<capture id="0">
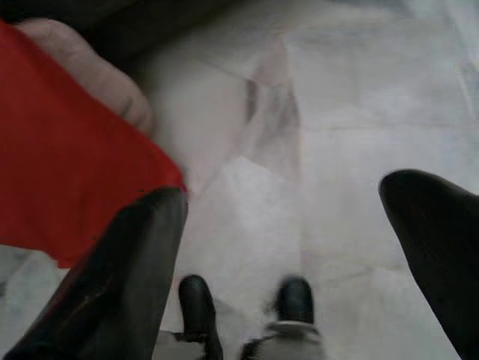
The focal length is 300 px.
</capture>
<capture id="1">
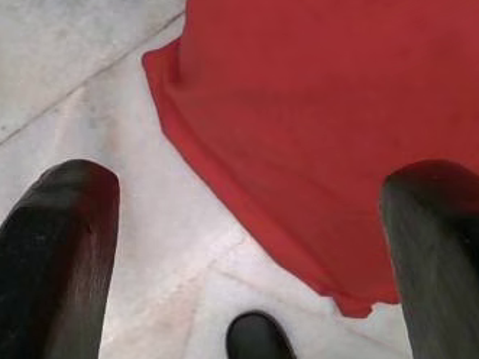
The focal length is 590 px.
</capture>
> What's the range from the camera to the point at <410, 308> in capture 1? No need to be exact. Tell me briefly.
97 mm from the camera.
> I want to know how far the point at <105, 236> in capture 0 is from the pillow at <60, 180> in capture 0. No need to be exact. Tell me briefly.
About 469 mm apart.
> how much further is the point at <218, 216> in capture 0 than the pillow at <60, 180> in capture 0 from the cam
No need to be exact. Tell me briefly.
199 mm behind.
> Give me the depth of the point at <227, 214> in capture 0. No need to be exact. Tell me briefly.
Depth: 659 mm.
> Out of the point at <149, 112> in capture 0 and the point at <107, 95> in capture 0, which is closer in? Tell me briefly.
The point at <107, 95> in capture 0 is the nearer one.
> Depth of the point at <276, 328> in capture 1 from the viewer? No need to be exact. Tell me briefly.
It's roughly 636 mm from the lens.
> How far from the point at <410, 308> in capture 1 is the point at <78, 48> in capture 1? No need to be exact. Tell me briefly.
About 655 mm apart.
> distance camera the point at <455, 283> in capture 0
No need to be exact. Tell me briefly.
Depth: 70 mm.
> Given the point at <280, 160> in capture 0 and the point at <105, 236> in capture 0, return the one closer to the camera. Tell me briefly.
The point at <105, 236> in capture 0 is closest.
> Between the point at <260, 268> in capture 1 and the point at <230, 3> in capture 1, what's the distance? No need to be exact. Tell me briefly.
~324 mm
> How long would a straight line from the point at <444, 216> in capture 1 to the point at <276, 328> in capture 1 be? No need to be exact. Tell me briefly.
Around 576 mm.
